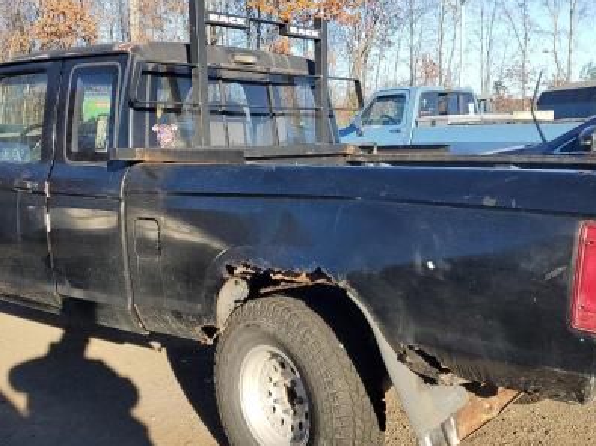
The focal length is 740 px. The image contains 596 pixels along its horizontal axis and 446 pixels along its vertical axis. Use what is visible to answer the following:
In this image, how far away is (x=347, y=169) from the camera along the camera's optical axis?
9.67 ft

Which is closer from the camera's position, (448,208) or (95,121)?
(448,208)

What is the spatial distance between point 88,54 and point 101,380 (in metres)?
2.08

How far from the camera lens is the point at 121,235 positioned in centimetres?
367

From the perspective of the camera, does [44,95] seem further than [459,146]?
No

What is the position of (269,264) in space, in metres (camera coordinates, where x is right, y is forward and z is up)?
(-0.12, 3.08, -0.17)

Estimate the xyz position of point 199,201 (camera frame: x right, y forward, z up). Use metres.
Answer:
(-0.44, 3.34, 0.10)

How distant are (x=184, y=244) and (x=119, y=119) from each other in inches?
33.4

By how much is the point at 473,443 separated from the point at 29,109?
314 centimetres

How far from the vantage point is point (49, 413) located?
168 inches

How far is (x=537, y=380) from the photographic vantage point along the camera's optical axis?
2482 millimetres

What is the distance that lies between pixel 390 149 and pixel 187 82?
1.66 metres

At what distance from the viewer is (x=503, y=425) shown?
4.03 meters

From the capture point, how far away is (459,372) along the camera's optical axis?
2668mm

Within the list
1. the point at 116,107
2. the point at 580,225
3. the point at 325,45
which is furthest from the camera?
the point at 325,45

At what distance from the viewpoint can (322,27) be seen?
15.9 feet

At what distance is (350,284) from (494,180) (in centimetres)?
68

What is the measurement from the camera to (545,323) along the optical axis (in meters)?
2.40

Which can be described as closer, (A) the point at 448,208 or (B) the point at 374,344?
(A) the point at 448,208

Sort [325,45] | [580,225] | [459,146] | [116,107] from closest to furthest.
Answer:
[580,225]
[116,107]
[325,45]
[459,146]

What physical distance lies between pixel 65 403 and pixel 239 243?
1.94 metres

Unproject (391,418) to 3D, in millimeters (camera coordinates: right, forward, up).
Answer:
(538, 4227, -1123)

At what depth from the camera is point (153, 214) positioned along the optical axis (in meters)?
3.52
